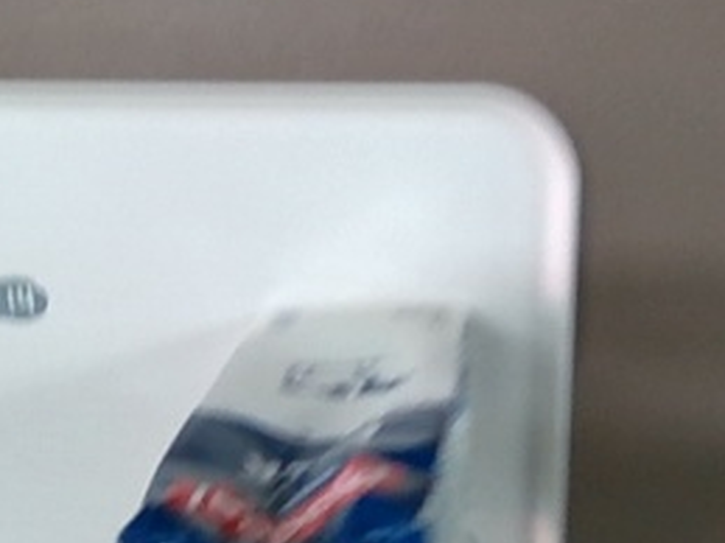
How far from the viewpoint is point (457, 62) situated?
367mm

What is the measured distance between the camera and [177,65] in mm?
378

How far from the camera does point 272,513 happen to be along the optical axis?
238 mm

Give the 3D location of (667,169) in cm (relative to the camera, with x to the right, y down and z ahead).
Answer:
(10.2, -3.5, 36.6)

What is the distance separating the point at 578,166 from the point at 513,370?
73mm

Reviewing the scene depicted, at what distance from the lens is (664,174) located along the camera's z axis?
14.43 inches

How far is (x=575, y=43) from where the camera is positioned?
0.362 m

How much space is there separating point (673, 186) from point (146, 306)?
0.622ft

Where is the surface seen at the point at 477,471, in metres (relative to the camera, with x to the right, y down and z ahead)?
(0.040, 0.070, 0.384)

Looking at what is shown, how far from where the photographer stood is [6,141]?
0.390 meters

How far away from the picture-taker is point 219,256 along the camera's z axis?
1.265 feet

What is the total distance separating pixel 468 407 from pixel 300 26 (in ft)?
0.473

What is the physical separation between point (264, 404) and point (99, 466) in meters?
0.139

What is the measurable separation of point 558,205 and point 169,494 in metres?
0.178

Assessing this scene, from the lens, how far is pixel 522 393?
37.7 centimetres

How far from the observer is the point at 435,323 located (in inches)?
14.31

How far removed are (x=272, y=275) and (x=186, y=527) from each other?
0.522 ft

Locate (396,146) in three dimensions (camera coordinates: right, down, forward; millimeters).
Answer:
(11, -43, 369)
